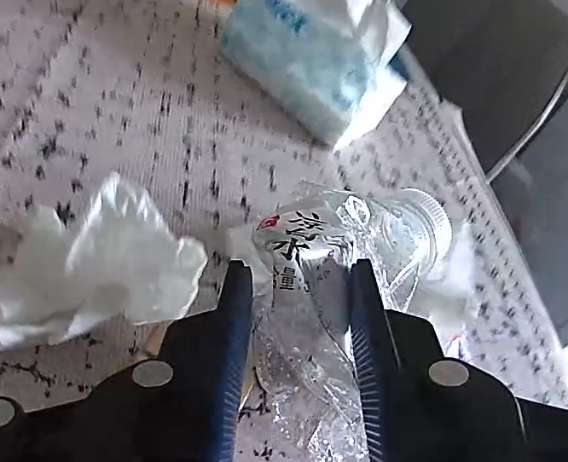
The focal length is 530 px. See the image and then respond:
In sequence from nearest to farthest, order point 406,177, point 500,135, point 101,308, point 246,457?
1. point 101,308
2. point 246,457
3. point 406,177
4. point 500,135

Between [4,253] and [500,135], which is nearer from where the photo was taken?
[4,253]

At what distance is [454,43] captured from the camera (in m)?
0.917

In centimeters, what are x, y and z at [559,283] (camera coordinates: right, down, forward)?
(69.3, 15.5, 120.4)

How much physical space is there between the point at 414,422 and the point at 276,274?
73 mm

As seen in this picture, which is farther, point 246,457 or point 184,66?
point 184,66

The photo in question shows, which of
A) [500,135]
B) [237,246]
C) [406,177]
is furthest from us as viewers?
[500,135]

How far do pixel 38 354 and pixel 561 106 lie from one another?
141.4 centimetres

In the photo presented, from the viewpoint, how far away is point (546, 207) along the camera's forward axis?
127.6cm

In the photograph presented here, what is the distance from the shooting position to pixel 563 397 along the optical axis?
1.120 ft

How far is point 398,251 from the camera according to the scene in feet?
0.583

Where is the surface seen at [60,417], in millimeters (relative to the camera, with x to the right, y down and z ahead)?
(-37, 32, 79)

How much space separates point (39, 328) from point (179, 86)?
23.4cm

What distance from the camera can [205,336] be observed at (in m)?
0.099

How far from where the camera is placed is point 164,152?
318 millimetres

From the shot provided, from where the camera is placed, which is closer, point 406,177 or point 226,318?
point 226,318

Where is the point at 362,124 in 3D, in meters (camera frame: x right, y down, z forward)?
(0.065, -0.087, 0.422)

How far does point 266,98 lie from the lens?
0.416 metres

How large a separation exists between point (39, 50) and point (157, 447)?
326mm

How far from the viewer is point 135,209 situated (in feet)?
0.664

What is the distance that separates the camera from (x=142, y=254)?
198mm

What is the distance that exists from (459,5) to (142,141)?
0.821m

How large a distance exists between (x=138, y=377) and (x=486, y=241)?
15.91 inches
